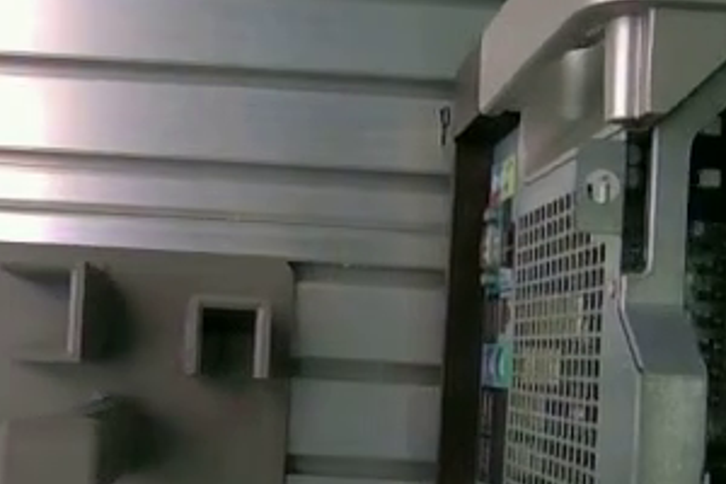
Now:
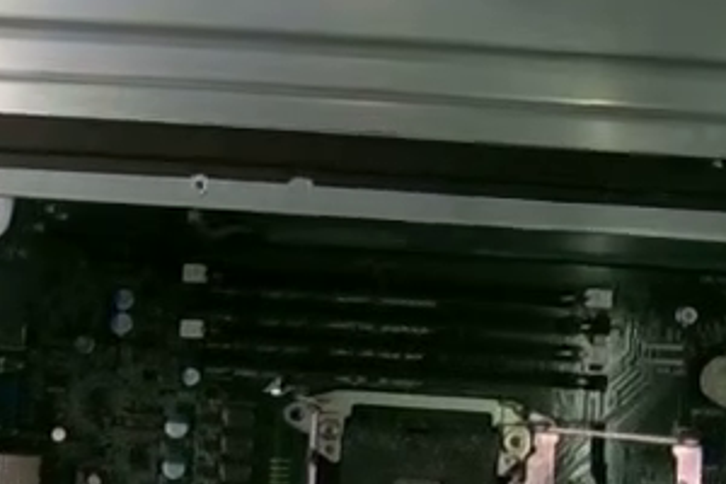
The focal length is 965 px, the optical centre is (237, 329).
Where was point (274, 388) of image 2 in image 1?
out of view
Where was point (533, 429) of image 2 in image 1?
out of view
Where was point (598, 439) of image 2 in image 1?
out of view
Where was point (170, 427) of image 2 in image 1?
hidden
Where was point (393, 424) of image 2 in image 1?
out of view
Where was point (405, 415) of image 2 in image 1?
out of view
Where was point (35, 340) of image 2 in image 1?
hidden
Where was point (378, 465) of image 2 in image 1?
out of view
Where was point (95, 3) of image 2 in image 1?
out of view
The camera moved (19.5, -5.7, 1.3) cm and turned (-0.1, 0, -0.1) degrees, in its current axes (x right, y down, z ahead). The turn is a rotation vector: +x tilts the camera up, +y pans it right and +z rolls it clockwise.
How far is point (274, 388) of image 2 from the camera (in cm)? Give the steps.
Same point in image 1: out of view, so can't triangulate
Estimated depth ≈ 36.3 cm
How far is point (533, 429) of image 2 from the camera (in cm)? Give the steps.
Same point in image 1: out of view, so can't triangulate
Estimated depth ≈ 35.7 cm
